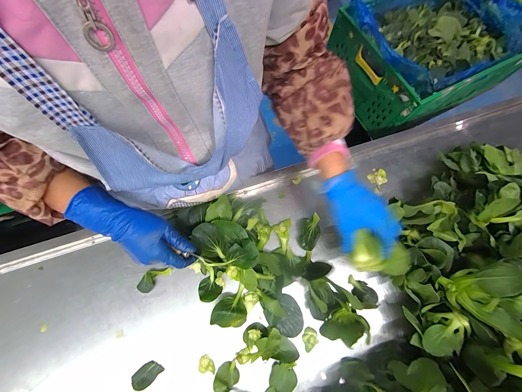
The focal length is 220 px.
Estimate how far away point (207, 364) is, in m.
0.36
